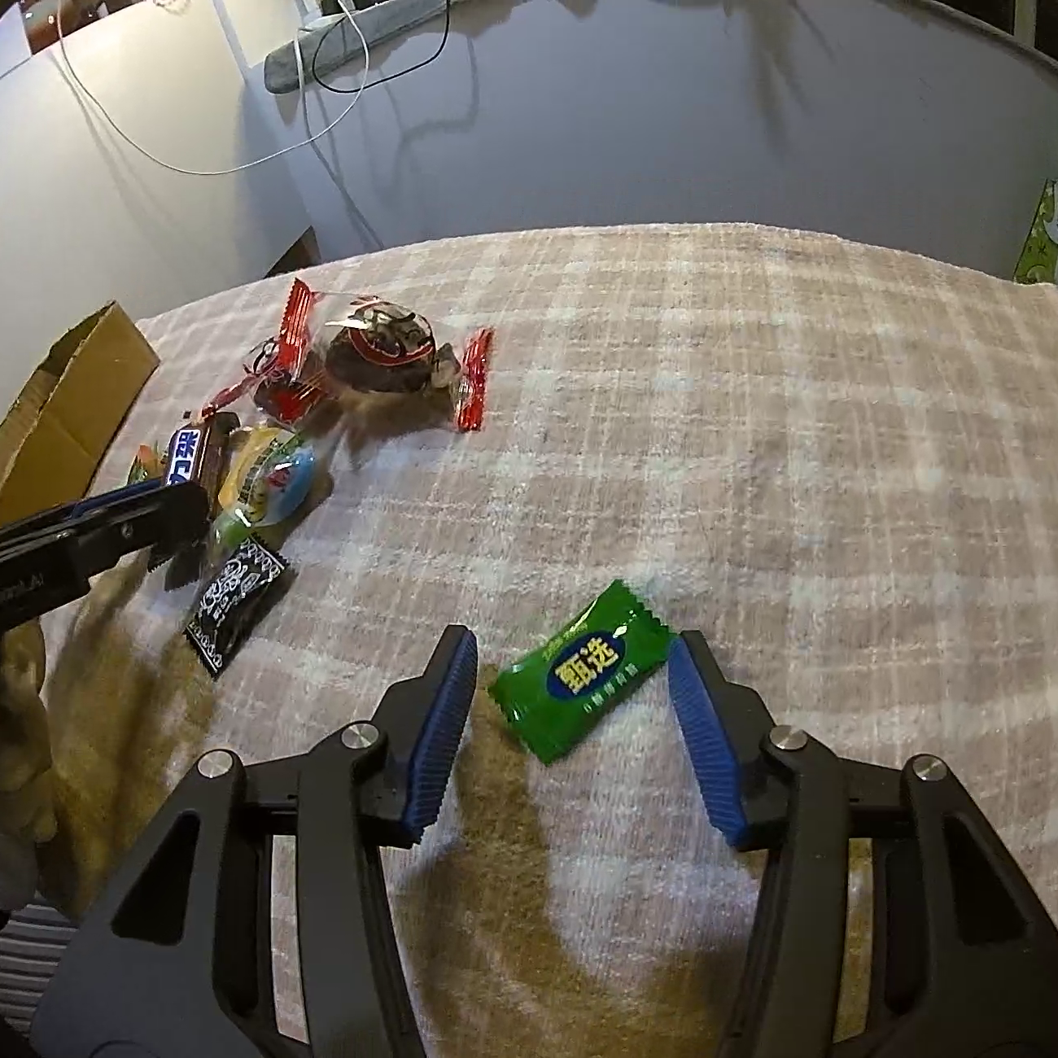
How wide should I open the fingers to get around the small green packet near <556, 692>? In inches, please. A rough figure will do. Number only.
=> 1
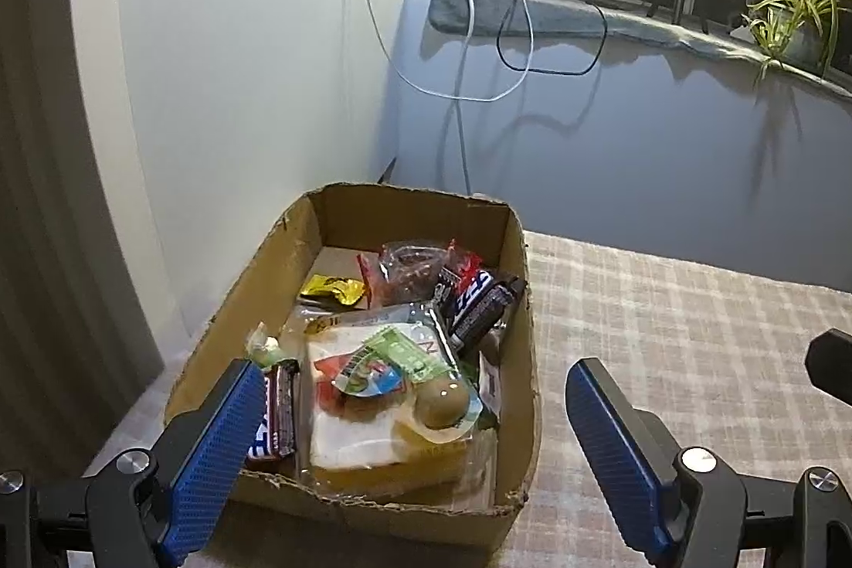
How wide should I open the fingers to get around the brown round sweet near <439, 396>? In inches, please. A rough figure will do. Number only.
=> 1
